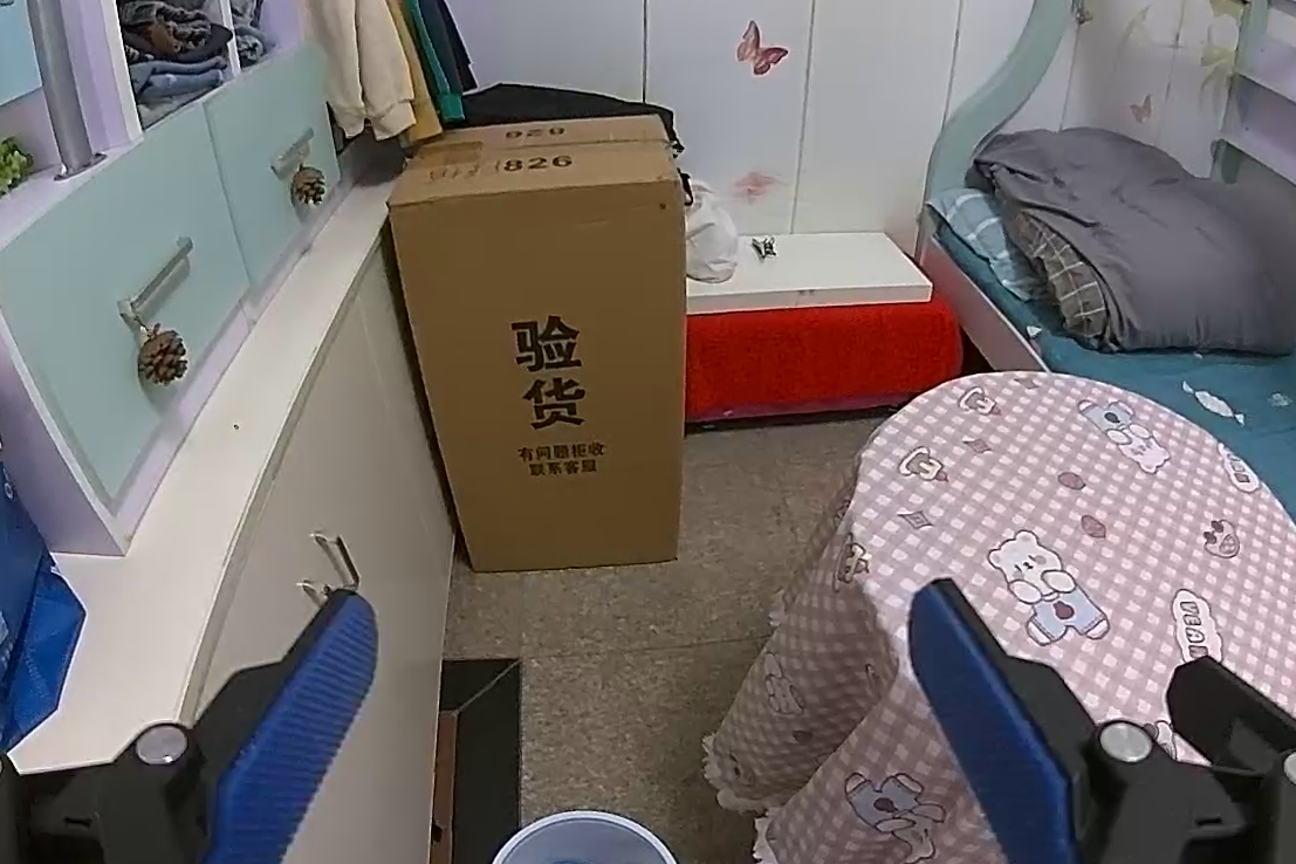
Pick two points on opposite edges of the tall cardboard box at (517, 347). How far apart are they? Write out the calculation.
Real size ≈ 43.3 cm
Opposite edges: (419, 353), (683, 337)
Size in pixels = sqrt((683 - 419)^2 + (353 - 337)^2) = 264 px
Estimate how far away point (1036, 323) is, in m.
1.427
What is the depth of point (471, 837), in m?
1.014
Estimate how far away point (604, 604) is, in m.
1.409
